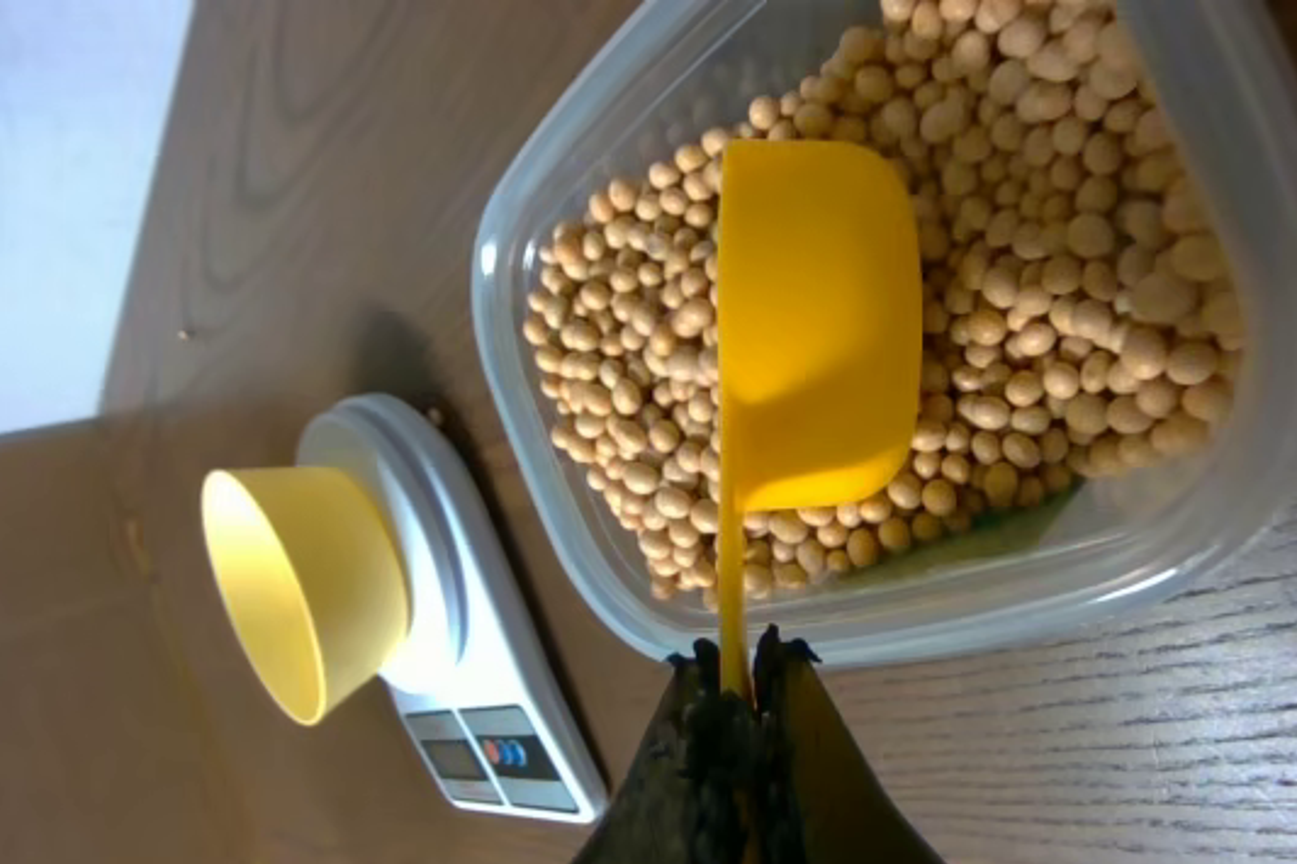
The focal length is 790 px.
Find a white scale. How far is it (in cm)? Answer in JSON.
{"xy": [470, 680], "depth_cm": 36.4}
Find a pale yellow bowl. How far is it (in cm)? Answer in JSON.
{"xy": [302, 556], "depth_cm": 30.9}
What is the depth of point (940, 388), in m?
0.14
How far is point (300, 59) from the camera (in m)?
0.38
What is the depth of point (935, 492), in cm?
14.6
